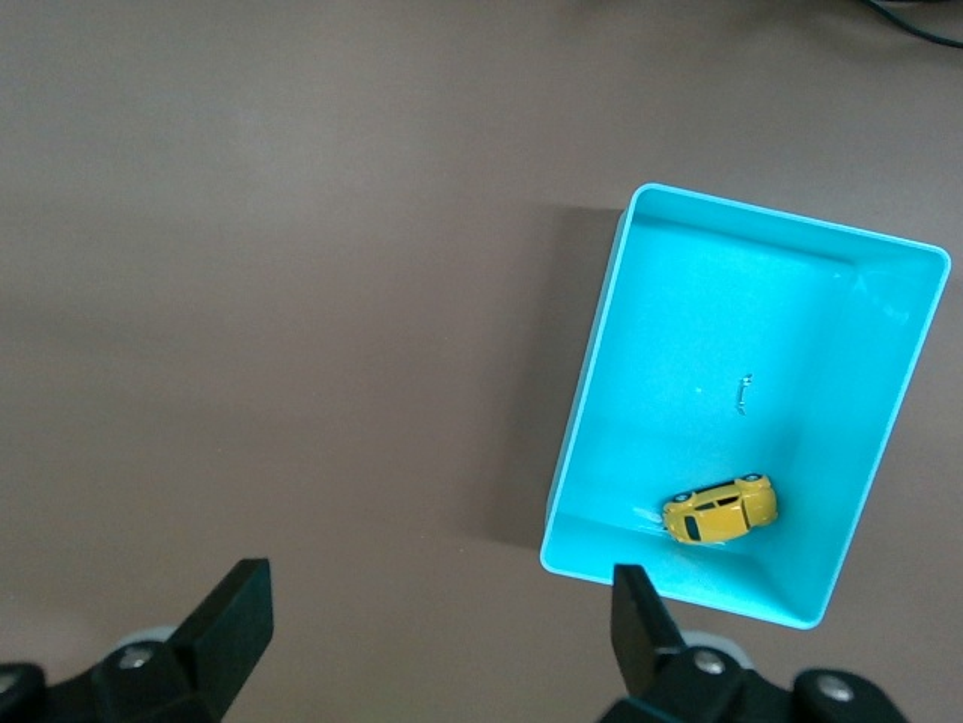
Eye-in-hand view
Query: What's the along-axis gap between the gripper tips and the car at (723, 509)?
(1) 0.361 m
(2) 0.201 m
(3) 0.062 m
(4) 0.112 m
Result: 1
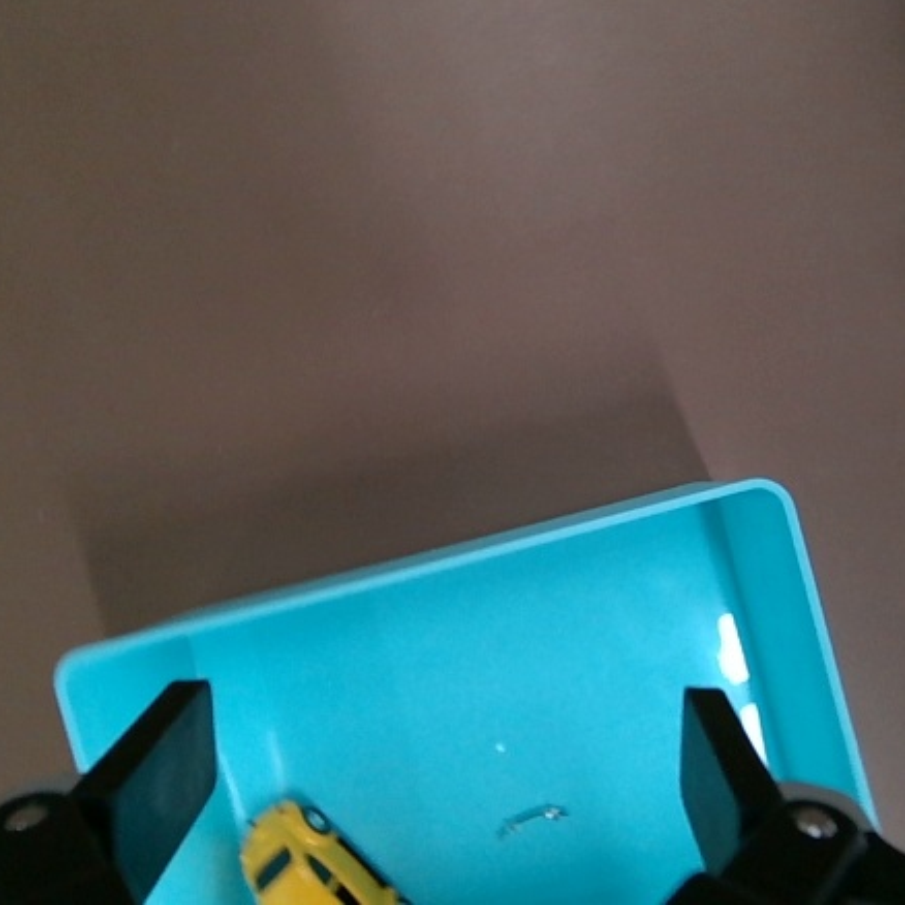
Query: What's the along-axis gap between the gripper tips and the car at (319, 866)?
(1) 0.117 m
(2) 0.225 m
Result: 2
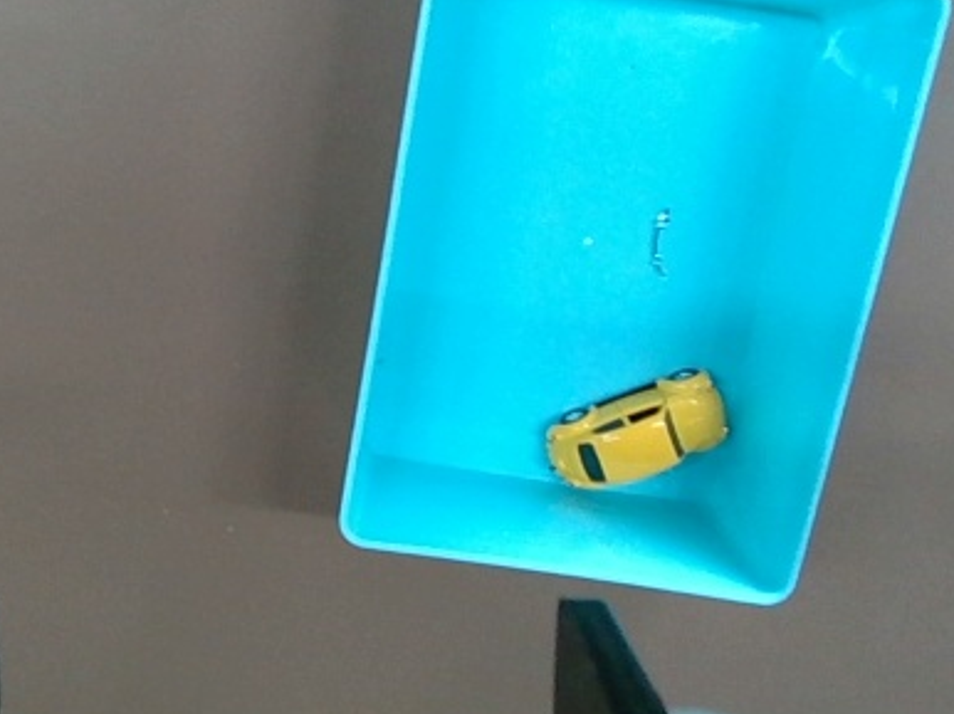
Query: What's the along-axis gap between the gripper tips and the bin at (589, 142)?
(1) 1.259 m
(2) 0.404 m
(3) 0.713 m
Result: 2
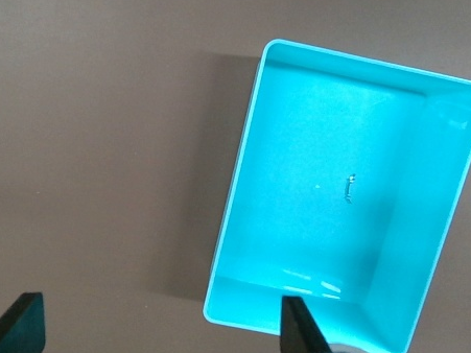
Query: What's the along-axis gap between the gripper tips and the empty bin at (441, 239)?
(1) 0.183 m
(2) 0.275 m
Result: 2
